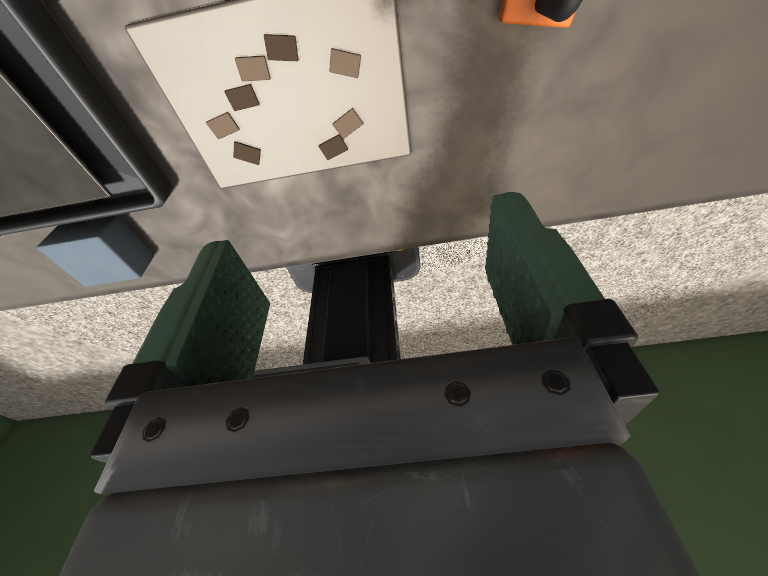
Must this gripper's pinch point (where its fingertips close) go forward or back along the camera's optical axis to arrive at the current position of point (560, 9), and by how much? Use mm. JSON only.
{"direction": "forward", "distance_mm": 99}

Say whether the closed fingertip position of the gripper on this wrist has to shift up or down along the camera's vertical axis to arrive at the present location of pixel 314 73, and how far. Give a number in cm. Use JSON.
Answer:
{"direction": "up", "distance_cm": 17.9}

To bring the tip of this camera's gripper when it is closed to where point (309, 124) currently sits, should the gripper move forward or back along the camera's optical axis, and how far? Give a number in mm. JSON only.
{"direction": "forward", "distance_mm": 196}

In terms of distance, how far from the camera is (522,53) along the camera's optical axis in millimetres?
297

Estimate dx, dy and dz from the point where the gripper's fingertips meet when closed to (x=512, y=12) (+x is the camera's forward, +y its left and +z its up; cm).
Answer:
(13.4, -11.0, 20.9)

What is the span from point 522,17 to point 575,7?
54 mm

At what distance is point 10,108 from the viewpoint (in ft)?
0.926

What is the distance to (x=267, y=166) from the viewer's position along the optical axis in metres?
0.356

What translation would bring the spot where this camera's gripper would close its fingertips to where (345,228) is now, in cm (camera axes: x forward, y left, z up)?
(30.2, 4.4, 6.6)

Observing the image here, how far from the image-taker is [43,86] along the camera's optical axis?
0.292 metres

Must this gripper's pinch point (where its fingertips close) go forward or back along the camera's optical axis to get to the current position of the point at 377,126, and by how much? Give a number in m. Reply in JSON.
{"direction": "forward", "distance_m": 0.200}

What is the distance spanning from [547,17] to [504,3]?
0.038m

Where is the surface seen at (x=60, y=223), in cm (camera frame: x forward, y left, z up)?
(36.6, 36.0, 7.2)

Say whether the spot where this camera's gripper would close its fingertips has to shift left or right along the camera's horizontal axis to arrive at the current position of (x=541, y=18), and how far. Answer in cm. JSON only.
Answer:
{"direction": "right", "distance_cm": 13.5}

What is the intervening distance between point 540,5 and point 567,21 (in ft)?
0.116

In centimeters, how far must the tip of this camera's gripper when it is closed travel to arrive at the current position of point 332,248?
33.5

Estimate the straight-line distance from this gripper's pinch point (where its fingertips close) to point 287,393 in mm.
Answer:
73

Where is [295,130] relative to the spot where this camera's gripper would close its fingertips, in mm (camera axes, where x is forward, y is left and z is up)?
(199, 82, 145)

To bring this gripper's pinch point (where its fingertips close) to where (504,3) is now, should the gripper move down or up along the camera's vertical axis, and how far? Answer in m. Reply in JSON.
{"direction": "up", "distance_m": 0.215}

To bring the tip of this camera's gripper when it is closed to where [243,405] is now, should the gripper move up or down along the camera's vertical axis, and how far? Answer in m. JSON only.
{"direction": "down", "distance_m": 0.037}
